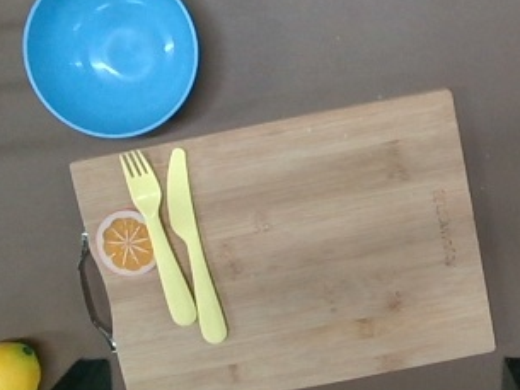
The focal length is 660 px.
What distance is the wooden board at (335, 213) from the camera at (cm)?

56.1cm

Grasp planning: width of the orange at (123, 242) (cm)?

4.8cm

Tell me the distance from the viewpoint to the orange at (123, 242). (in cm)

55.8cm

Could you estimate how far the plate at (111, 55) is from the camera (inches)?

21.3in

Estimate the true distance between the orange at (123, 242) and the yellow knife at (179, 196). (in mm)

63mm

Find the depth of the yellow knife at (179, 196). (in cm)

55.4cm

